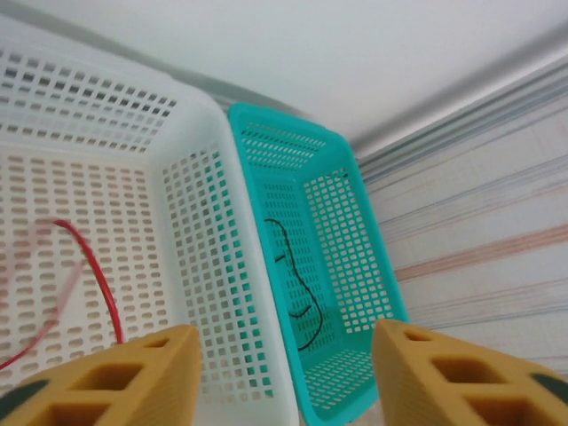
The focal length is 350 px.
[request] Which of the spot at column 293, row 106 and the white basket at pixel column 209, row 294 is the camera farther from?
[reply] The spot at column 293, row 106.
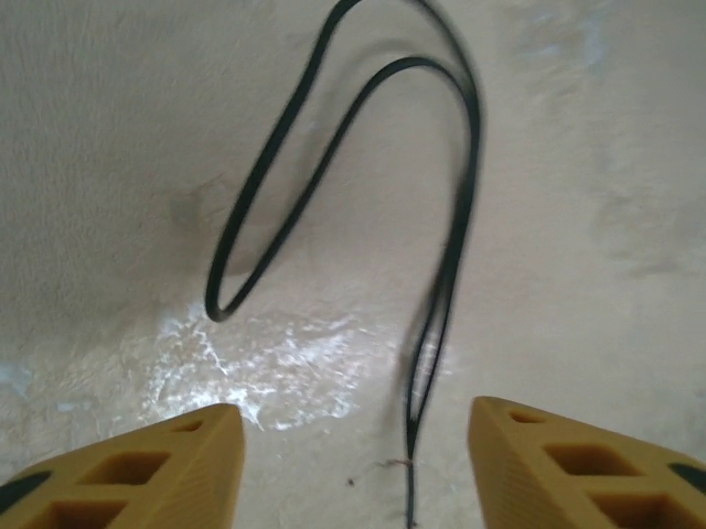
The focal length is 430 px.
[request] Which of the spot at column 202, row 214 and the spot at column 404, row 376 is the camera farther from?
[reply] The spot at column 404, row 376.
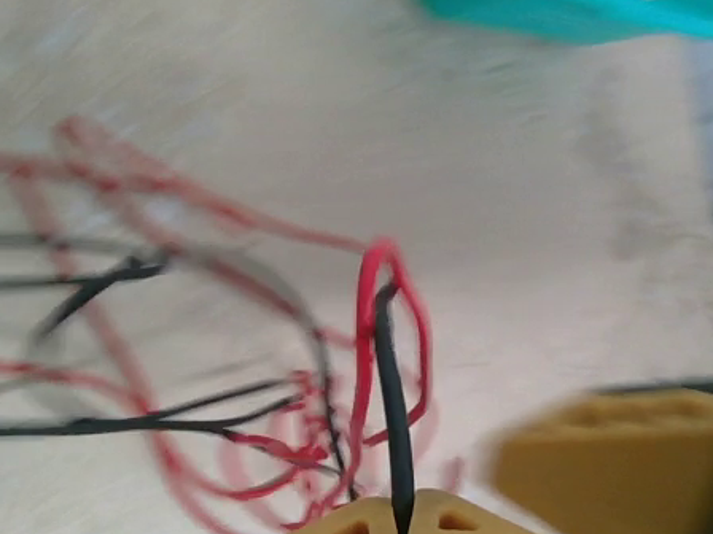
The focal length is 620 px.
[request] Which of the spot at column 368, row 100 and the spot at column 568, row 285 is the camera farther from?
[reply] The spot at column 568, row 285.
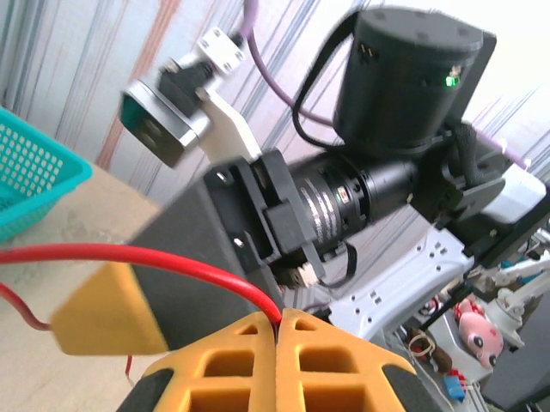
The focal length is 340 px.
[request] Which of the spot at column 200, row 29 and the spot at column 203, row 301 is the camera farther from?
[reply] The spot at column 200, row 29.
